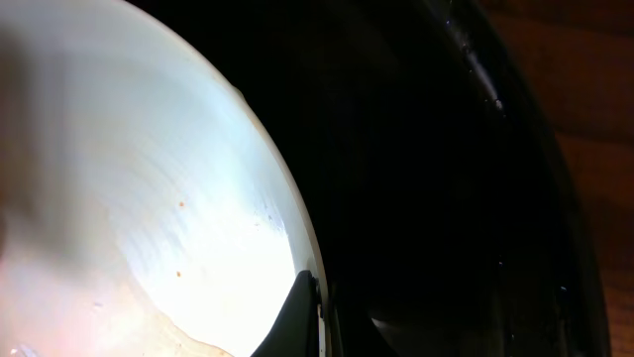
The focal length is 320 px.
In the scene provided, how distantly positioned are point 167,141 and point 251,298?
5.9cm

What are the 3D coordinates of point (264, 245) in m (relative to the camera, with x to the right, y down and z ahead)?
(-0.016, 0.022, 0.102)

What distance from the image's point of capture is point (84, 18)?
0.10 metres

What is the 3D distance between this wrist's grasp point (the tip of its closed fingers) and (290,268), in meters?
0.01

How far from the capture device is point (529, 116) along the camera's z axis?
79 mm

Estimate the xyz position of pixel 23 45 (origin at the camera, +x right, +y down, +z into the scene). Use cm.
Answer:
(-9.9, -4.5, 10.8)

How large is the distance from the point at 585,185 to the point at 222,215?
102 millimetres

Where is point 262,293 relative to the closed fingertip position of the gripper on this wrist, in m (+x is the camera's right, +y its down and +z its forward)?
(-0.017, 0.003, 0.010)

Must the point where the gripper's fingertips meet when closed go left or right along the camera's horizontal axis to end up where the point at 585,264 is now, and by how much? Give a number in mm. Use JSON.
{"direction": "right", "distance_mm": 70}

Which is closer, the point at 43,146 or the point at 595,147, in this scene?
the point at 595,147

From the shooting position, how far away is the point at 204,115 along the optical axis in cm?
10.0

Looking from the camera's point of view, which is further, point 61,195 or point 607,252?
point 61,195

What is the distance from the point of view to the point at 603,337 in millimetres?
86

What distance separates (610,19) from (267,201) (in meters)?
0.10

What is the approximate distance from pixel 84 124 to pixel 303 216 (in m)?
0.09

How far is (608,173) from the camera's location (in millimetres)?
80

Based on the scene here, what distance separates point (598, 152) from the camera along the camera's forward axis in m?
0.08

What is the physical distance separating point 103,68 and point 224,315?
0.300ft

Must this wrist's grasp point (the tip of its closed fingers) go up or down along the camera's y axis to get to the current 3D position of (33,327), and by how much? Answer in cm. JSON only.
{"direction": "down", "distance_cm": 2.6}

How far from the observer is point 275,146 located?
0.308 ft

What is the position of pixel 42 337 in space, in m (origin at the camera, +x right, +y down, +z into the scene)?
(-0.110, 0.065, 0.129)

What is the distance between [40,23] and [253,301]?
0.12 m

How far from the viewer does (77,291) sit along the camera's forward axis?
0.12 meters

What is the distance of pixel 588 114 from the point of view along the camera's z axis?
0.08 metres

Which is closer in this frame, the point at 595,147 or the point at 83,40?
the point at 595,147
